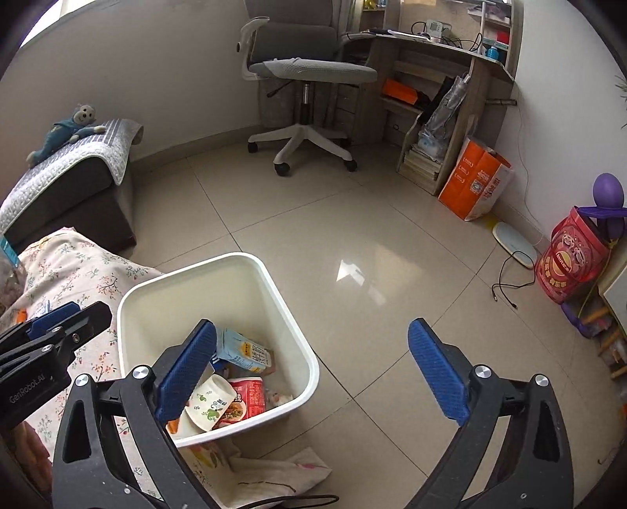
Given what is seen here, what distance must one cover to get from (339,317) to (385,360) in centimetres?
15.0

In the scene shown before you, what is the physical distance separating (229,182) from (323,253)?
0.548m

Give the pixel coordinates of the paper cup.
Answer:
[210, 401]

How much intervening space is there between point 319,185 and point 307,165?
0.640 ft

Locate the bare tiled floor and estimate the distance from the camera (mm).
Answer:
(353, 219), 830 mm

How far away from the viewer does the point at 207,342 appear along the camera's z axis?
0.315 feet

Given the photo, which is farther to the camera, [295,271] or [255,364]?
[295,271]

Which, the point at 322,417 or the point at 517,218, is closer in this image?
the point at 322,417

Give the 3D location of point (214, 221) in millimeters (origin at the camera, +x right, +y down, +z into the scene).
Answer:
(-342, -120, 780)

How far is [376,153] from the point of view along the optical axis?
1271mm

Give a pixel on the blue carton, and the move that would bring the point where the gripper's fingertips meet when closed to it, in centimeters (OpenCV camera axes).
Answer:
[243,352], offset (-11.7, 12.5, 23.8)

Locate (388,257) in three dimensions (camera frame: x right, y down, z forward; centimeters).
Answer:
(22.8, 0.4, 71.9)

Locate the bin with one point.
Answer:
[157, 290]

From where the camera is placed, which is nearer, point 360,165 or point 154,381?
point 154,381

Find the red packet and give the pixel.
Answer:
(243, 401)

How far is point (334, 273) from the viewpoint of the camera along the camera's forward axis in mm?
662

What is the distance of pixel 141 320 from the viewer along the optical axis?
275 millimetres

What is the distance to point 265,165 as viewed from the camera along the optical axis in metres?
1.064

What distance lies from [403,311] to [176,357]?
599 mm

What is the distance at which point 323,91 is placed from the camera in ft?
3.731

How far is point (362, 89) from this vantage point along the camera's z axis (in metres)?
1.085

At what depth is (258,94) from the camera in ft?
3.691
